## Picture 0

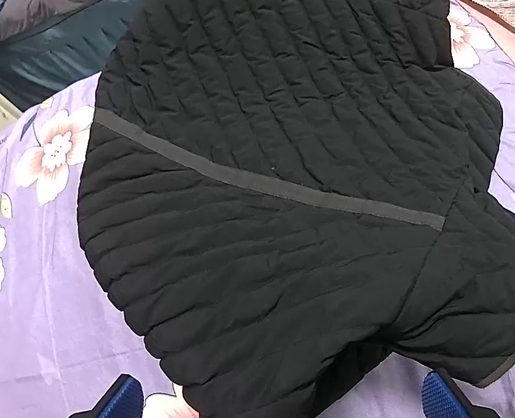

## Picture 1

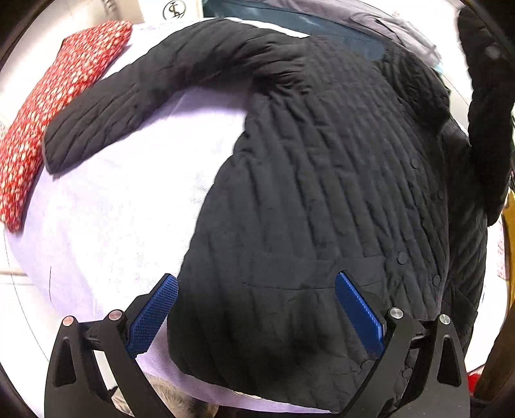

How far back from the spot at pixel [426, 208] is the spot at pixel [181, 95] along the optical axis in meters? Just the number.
0.074
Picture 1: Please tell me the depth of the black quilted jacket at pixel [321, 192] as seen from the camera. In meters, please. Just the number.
0.195
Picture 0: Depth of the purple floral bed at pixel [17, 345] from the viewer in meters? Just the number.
0.365
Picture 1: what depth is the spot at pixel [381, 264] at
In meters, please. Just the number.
0.177
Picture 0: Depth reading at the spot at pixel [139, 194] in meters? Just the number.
0.279
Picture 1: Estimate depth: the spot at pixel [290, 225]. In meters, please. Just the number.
0.186
